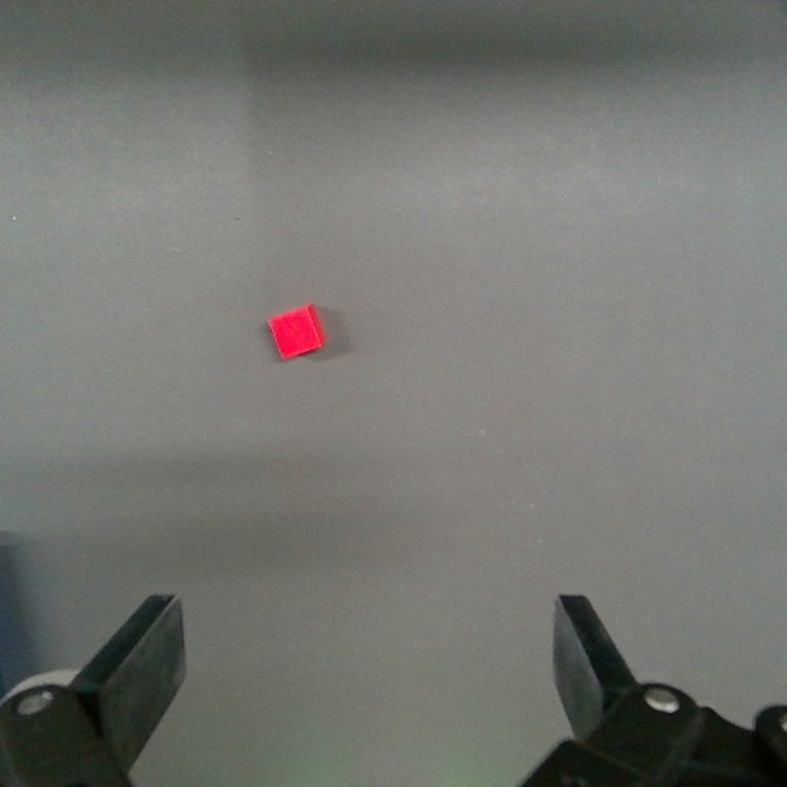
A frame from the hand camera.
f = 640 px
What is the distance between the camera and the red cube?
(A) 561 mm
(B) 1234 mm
A
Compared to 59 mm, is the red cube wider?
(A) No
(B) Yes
A
